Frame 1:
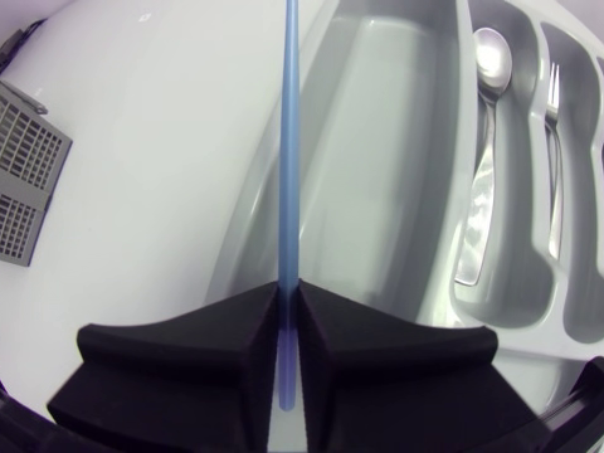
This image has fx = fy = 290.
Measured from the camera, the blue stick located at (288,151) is 97 millimetres away.
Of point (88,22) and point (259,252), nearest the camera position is point (259,252).
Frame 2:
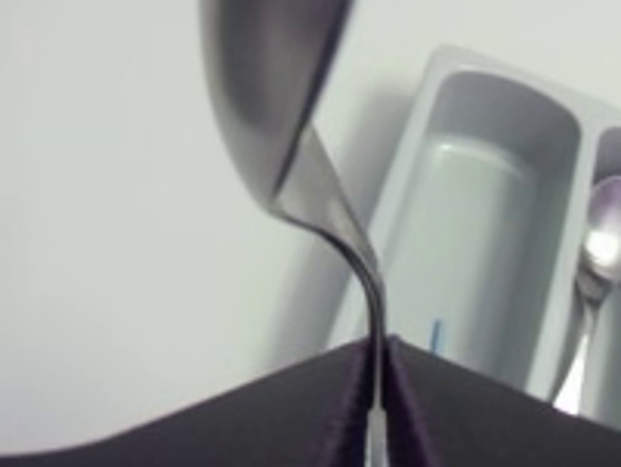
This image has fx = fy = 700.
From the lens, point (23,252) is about 339 millimetres away.
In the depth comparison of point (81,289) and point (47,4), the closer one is point (81,289).
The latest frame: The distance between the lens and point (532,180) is 372 millimetres.
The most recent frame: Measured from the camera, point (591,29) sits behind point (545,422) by 375 millimetres.
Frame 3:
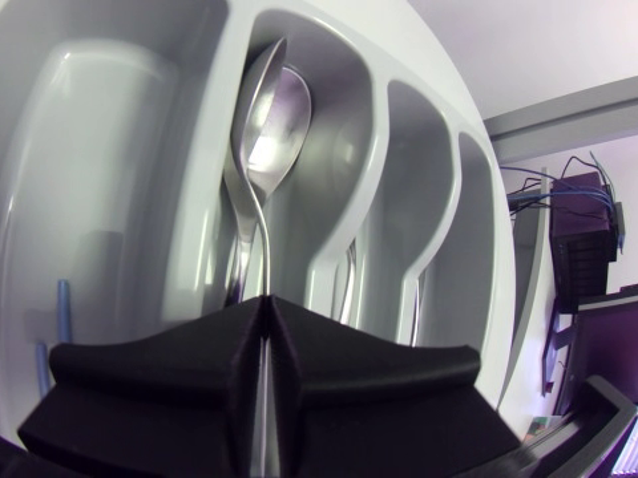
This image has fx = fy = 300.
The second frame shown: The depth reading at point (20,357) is 316 millimetres.
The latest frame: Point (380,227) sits 175 millimetres from the camera.
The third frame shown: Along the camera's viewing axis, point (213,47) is 74 millimetres out.
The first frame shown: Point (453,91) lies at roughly 123 millimetres from the camera.
